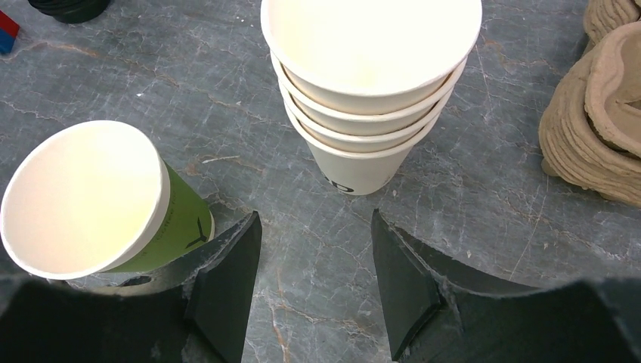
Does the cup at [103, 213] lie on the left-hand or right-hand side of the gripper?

left

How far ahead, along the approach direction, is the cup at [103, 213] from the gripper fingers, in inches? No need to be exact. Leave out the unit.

1

